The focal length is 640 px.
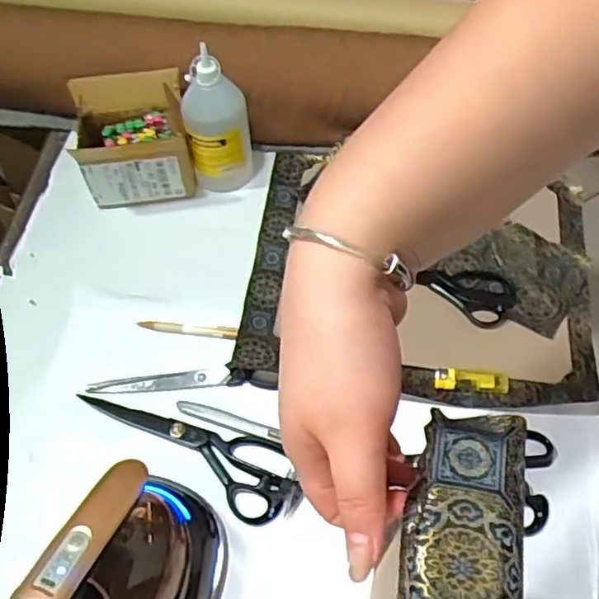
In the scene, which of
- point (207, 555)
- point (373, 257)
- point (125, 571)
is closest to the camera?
point (373, 257)

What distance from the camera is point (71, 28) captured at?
79.5 cm

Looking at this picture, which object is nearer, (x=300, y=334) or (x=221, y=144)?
(x=300, y=334)

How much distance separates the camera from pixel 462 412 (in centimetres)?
67.3

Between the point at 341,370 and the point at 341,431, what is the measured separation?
26 millimetres

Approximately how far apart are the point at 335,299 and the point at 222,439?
0.424 m

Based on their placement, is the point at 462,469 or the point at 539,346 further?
the point at 539,346

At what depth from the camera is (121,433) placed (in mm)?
664

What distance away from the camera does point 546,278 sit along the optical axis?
75.0 cm

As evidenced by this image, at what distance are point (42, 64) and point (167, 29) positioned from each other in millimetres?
171

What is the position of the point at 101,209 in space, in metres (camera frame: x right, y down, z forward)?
(-0.248, -0.112, 0.799)

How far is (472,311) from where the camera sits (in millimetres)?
725

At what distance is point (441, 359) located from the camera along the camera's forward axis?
69.1 cm

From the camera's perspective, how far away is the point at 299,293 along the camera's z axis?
27.4cm

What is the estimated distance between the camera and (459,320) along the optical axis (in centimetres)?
71.2

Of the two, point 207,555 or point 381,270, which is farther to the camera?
point 207,555

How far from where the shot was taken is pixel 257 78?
0.794 metres

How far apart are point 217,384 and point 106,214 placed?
27.2cm

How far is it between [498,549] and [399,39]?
0.694 metres

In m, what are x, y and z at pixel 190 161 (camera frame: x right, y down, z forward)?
(-0.134, -0.169, 0.779)

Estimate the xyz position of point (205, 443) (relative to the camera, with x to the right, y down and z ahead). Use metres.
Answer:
(-0.096, 0.147, 0.649)

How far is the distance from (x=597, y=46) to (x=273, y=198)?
569 mm

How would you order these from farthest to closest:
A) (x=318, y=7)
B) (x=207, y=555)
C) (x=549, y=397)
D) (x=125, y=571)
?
1. (x=318, y=7)
2. (x=549, y=397)
3. (x=207, y=555)
4. (x=125, y=571)
